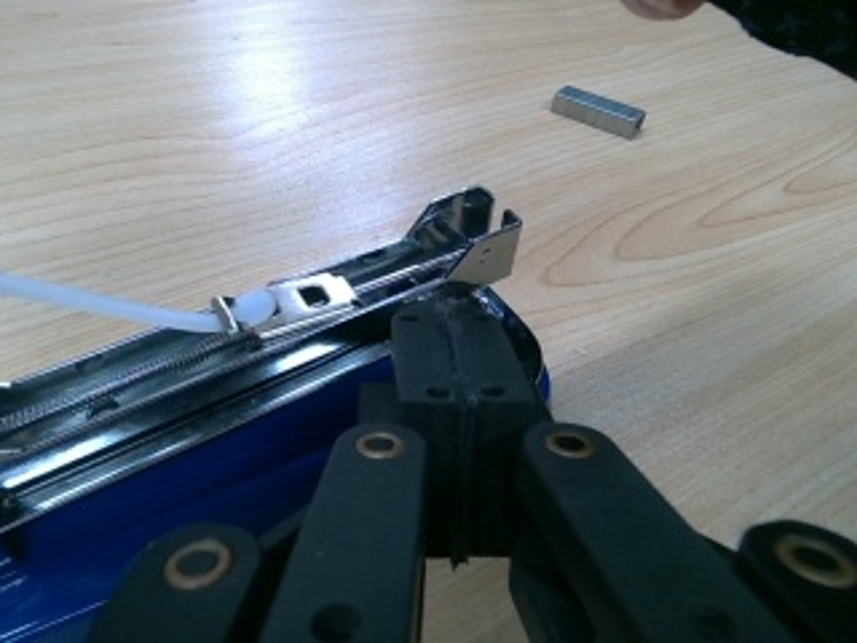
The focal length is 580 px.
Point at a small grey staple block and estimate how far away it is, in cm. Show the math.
Location: (595, 113)
Opposite edges: (556, 98), (640, 126)
Apparent size = sqrt((640 - 556)^2 + (126 - 98)^2) = 89 px
True size ≈ 3.6 cm
Depth = focal length * true size / apparent size = 580 * 3.6 / 89 = 23.5 cm
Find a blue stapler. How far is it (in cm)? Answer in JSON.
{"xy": [119, 443], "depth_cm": 9.1}
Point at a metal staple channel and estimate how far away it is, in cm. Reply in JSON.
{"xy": [255, 333], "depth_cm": 9.7}
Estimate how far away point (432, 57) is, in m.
0.282
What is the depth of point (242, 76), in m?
0.253
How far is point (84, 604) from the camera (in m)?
0.080
